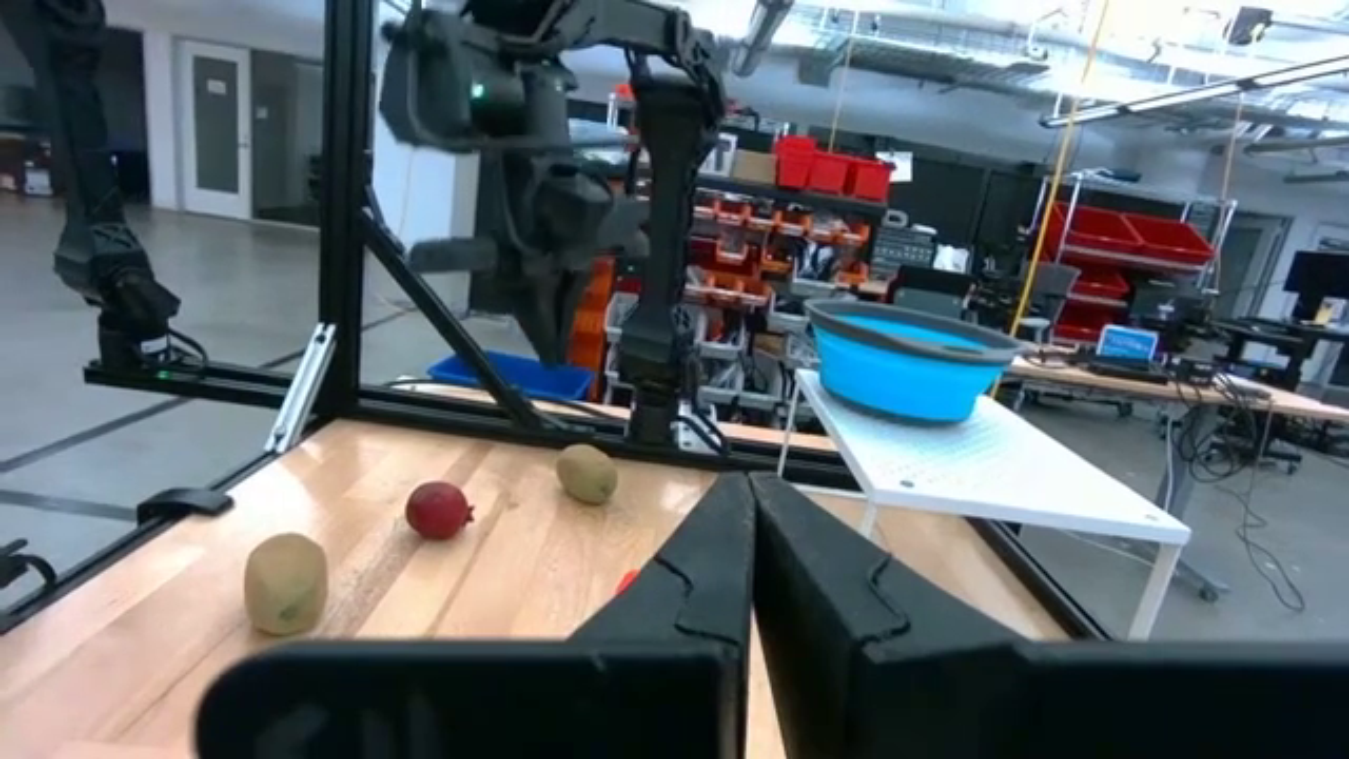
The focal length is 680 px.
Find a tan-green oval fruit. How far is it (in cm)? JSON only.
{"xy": [287, 561], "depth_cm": 42.6}
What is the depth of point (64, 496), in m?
1.971
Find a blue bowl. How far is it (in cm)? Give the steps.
Location: (911, 361)
Opposite edges: (818, 346), (991, 383)
Size in the image = √((991 − 818)² + (383 − 346)²) = 177 px
Physical size ≈ 14.7 cm
Distance = focal length × physical size / size in the image = 680 × 14.7 / 177 = 56.5 cm
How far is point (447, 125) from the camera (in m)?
0.384
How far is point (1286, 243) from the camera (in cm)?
464.7
